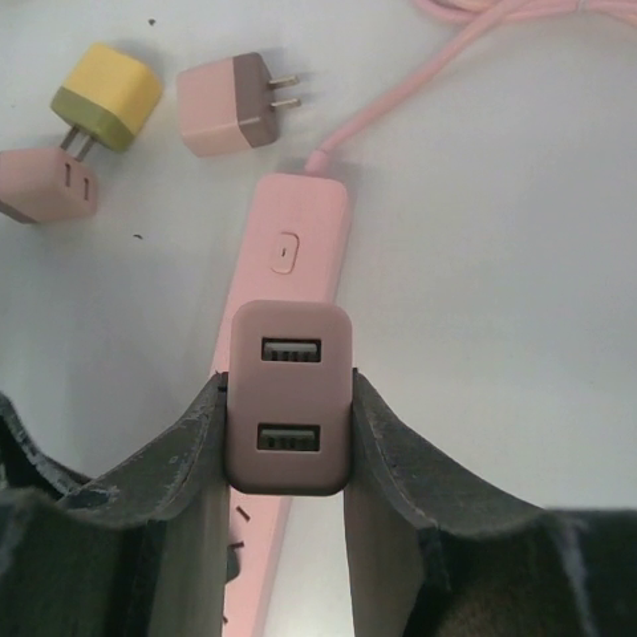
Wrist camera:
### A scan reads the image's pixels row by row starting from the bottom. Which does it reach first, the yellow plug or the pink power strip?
the pink power strip

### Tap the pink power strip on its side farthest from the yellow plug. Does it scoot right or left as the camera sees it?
left

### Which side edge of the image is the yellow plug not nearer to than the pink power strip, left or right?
right

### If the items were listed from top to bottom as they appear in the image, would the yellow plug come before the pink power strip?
yes

